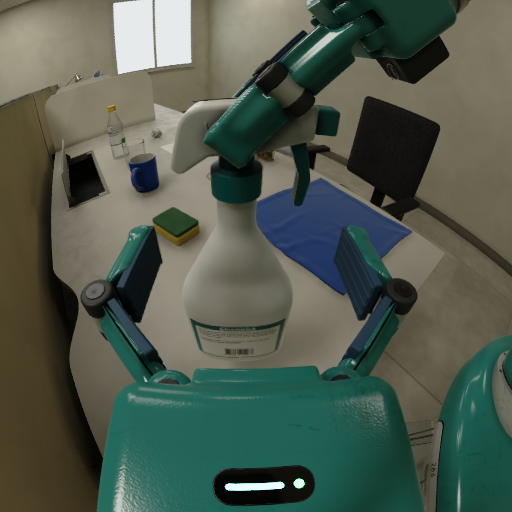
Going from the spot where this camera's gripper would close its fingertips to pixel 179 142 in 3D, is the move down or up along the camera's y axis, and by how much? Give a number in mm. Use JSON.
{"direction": "up", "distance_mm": 56}

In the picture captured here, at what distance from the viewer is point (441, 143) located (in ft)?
5.61

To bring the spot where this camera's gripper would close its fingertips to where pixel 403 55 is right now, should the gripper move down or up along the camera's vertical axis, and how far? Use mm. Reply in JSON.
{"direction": "up", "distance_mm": 84}

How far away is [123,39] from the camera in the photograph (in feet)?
8.74

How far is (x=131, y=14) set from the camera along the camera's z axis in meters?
2.44

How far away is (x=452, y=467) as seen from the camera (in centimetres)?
18.5

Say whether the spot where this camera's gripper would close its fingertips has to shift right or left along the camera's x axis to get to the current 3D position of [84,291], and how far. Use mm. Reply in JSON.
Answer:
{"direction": "left", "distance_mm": 64}

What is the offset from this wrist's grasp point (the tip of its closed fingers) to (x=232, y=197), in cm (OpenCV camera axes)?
(-1.0, -2.8, 1.7)

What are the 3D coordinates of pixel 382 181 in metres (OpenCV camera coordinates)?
(0.616, -0.363, 1.135)

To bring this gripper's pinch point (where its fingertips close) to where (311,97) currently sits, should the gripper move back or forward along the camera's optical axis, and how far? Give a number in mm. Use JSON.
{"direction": "back", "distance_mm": 34}

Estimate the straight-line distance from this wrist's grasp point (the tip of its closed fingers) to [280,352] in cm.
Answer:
27.9

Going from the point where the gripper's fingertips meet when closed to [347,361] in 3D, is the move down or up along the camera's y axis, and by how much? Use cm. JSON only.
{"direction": "down", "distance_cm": 4.2}

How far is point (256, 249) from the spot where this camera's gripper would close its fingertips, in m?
0.05

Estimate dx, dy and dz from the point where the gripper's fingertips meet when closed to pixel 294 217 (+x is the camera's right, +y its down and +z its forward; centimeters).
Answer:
(9.4, -8.4, 47.0)

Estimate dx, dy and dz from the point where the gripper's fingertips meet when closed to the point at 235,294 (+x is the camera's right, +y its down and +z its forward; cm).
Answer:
(-1.3, 3.8, 7.2)

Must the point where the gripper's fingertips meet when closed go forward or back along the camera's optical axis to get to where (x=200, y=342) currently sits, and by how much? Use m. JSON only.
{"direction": "forward", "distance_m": 0.129}

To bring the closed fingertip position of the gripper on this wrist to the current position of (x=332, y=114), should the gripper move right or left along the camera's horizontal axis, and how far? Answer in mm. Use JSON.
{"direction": "right", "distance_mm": 46}

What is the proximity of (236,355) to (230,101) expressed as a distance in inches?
9.69

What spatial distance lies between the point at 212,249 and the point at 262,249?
0.120 ft

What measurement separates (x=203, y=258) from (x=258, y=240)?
4.5 centimetres
